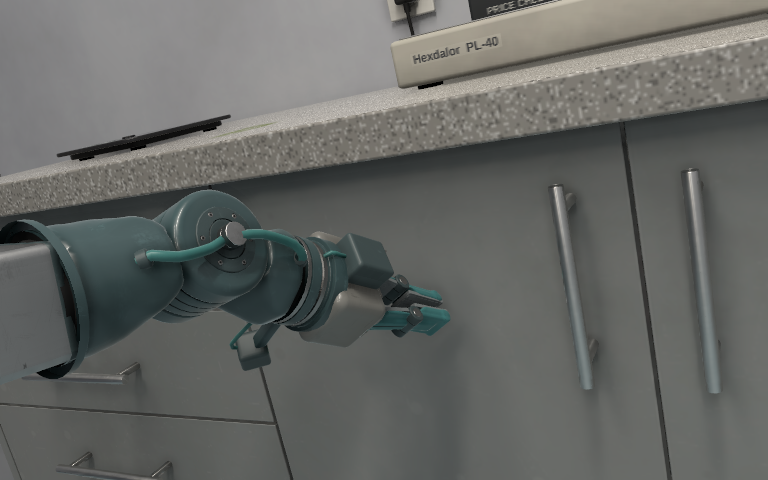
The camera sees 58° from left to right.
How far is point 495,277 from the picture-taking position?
0.61 m

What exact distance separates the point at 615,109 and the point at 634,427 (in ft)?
0.92

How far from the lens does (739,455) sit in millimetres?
556

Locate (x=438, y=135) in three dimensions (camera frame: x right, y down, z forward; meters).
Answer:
(0.043, -0.083, 0.546)

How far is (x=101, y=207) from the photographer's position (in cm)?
81.2

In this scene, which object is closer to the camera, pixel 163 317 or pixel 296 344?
pixel 163 317

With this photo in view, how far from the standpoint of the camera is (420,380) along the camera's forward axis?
678 millimetres

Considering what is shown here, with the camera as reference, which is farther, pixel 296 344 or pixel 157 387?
pixel 157 387

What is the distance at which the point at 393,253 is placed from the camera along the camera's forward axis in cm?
64.7

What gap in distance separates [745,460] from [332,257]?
37.5 cm

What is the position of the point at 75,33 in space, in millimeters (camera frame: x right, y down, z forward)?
(-694, -464, 1543)

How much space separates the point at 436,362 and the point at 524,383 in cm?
8.7

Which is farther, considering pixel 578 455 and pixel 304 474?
pixel 304 474

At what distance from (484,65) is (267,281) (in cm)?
43.0

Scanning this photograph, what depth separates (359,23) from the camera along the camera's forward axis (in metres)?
1.22

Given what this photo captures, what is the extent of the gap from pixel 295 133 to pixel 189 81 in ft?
3.04

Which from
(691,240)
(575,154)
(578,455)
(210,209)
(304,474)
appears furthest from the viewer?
(304,474)

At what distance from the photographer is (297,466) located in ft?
2.61

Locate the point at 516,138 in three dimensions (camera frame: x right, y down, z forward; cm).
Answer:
(10.8, -8.3, 55.9)

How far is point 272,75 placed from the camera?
134.0 cm

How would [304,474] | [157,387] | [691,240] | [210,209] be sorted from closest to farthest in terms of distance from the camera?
[210,209] < [691,240] < [304,474] < [157,387]

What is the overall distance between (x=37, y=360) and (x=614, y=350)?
439mm

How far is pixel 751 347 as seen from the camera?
52.6 centimetres
